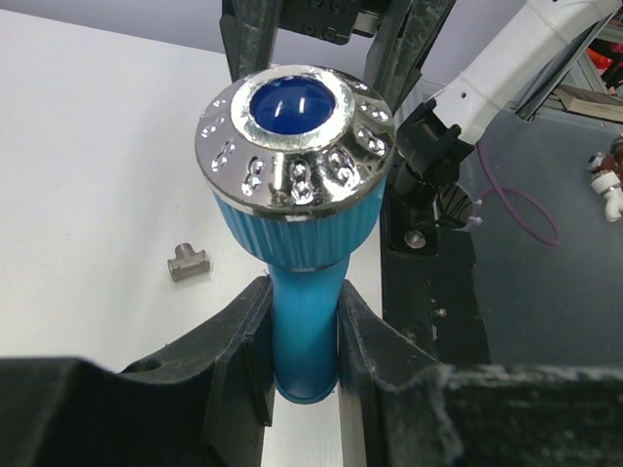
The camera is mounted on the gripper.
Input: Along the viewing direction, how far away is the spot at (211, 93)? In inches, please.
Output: About 26.2 in.
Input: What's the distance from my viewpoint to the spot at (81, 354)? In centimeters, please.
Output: About 42.2 cm.
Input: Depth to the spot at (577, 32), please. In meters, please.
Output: About 0.416 m.
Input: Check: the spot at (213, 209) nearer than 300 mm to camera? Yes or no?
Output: No.
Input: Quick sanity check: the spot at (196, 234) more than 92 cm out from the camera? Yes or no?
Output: No.
